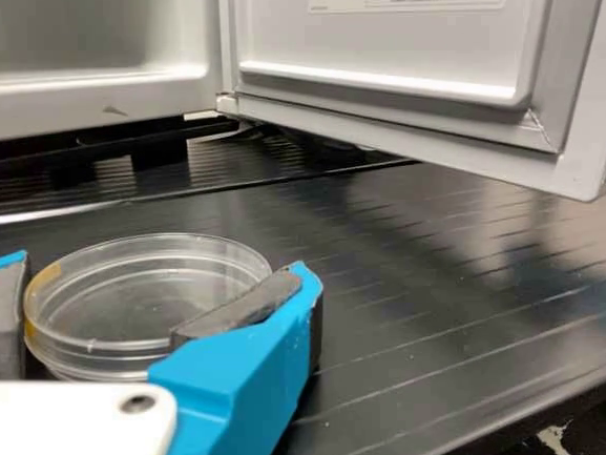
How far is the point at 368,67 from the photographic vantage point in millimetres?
315

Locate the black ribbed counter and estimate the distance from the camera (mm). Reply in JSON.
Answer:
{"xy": [455, 298], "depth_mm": 220}

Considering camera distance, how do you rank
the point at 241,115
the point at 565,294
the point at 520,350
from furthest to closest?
the point at 241,115, the point at 565,294, the point at 520,350

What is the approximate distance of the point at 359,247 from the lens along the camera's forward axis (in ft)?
0.878

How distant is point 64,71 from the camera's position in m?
0.572

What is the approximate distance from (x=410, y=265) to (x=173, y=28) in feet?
1.161

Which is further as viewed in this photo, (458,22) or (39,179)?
(39,179)

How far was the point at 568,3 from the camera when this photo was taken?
21.5 cm

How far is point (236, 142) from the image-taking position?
0.487 meters

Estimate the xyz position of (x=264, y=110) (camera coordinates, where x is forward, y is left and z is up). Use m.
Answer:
(0.419, 0.034, 0.103)

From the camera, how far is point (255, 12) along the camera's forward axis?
0.397 m

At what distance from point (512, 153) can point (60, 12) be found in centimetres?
55.7

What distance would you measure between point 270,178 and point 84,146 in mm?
150

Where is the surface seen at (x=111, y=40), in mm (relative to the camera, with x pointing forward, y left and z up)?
(544, 220, 215)

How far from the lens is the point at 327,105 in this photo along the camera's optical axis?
0.352m

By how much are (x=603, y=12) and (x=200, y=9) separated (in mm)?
334

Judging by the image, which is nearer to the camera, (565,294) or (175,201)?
(565,294)

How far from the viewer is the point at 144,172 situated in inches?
15.73
